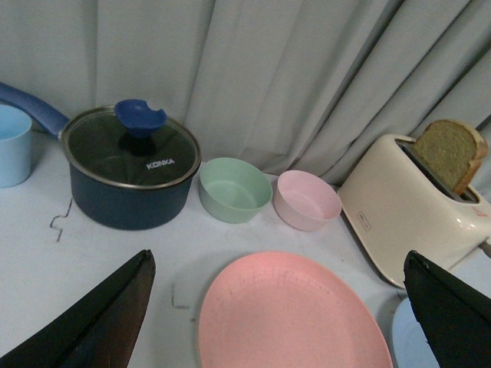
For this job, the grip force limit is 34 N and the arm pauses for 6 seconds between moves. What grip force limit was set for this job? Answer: 34 N
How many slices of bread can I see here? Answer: One slice.
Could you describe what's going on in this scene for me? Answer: A pale surface holds kitchen items: a dark blue pot with a lid, blue, green and pink cups, a pink plate, and a cream toaster with bread in it. Part of a blue item shows at the right, and a light grey curtain hangs behind everything. Two dark gripper fingers reach in from the bottom corners.
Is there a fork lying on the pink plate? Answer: No, the visible part of the plate is empty.
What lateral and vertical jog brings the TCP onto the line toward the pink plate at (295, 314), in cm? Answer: Right: 5.4 cm, then down: 25.9 cm
